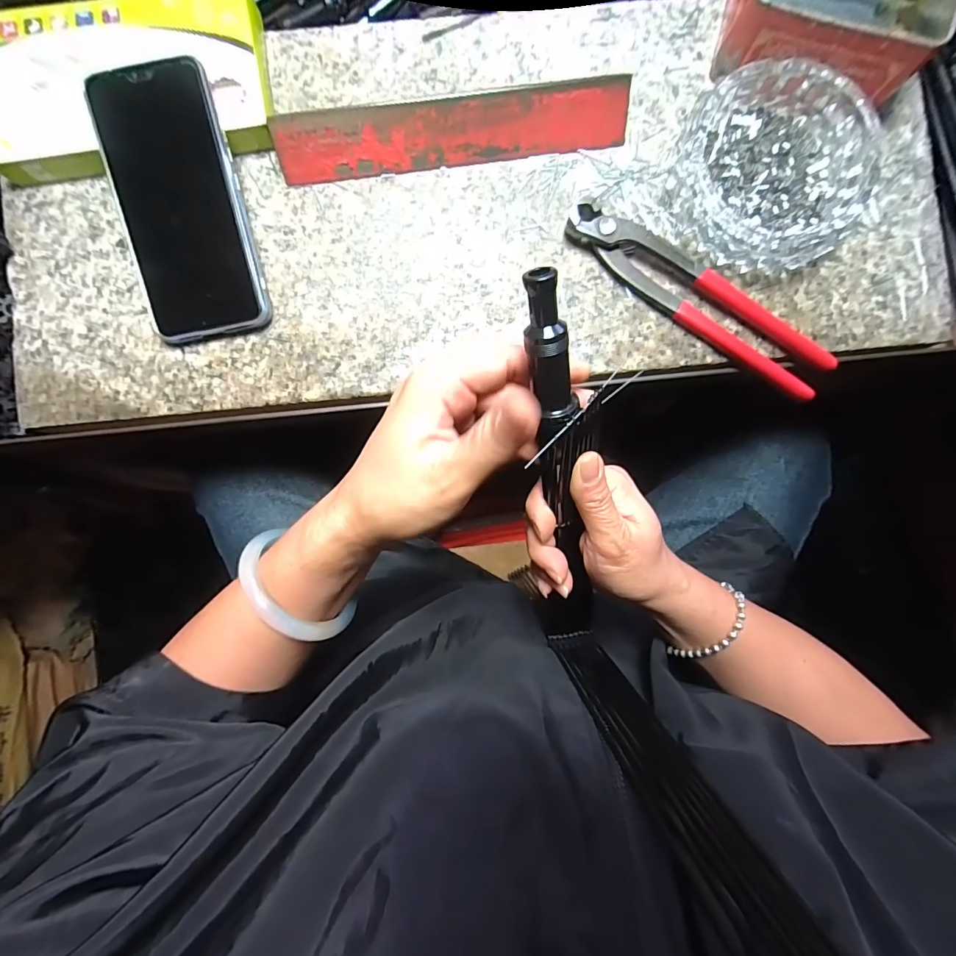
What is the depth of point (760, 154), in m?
0.265
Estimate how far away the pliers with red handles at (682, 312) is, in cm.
28.2
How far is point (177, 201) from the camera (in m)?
0.266
